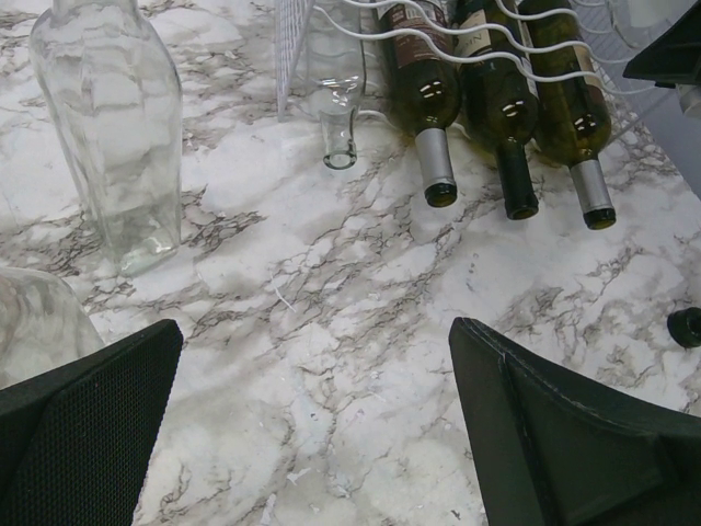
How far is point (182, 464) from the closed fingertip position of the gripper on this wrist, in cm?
23.0

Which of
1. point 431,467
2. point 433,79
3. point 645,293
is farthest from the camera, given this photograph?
point 645,293

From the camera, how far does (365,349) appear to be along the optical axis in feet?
1.291

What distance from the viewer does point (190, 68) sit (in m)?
0.450

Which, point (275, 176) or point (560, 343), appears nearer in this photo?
point (275, 176)

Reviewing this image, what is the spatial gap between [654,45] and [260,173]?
337 millimetres

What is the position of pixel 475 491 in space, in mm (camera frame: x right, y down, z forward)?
(99, 182, 376)

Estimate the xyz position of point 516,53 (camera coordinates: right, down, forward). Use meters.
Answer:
(0.167, -0.211, 0.483)

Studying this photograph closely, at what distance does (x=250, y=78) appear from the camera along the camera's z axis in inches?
18.45

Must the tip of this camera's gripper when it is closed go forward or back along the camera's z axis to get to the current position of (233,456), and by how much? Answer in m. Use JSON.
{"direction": "forward", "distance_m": 0.181}

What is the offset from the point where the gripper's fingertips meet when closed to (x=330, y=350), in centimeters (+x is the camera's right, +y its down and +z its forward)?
(-0.5, 5.0, 23.5)

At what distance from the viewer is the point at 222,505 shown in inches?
12.41

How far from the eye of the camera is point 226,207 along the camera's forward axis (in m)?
0.404

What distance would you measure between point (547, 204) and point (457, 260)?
14.9 cm

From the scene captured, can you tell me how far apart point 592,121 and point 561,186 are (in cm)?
7.9

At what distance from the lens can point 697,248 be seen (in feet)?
1.920

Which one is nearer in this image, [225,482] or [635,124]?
[225,482]

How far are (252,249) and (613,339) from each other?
1.217ft

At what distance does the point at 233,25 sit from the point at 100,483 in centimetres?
49.6

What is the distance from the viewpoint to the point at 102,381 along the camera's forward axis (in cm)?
9.7

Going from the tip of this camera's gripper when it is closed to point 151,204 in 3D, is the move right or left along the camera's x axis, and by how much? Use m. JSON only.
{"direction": "left", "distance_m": 0.110}

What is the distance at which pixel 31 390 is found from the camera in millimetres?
86

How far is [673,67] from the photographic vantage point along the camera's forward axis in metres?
0.364

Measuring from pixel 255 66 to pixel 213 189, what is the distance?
0.153m

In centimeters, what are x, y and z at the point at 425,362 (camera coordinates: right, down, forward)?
(6.4, 8.5, 40.7)

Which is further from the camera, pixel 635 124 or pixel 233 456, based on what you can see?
pixel 635 124

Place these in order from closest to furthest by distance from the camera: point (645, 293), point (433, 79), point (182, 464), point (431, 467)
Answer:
point (182, 464), point (431, 467), point (433, 79), point (645, 293)
